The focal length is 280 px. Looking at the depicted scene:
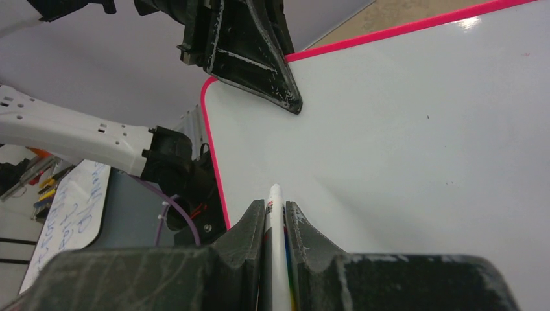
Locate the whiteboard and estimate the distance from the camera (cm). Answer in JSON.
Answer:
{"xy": [402, 129], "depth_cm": 18.8}

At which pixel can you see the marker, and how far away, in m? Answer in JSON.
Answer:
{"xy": [275, 199], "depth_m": 0.138}

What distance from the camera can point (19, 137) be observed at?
1.152 feet

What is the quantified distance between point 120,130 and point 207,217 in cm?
19.5

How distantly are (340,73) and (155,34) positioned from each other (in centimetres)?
53.6

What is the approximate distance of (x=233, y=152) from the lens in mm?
274

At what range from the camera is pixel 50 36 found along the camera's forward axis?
540 millimetres

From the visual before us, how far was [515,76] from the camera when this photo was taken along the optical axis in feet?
0.50

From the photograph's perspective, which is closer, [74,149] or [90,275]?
[90,275]

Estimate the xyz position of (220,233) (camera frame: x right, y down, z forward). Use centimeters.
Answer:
(-9.7, 12.0, 45.4)

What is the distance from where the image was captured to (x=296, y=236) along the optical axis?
0.09m

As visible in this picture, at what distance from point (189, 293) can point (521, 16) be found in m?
0.20

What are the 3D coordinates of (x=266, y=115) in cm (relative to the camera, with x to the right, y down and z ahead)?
(-1.2, -3.8, 24.4)

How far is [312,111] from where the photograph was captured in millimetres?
220

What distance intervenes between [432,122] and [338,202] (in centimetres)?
9.0

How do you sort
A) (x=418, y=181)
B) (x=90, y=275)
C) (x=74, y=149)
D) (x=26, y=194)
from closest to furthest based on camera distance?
(x=90, y=275) → (x=418, y=181) → (x=74, y=149) → (x=26, y=194)

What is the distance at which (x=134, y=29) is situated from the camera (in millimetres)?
574

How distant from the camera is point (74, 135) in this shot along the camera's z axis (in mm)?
370

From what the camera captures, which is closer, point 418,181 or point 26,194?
point 418,181
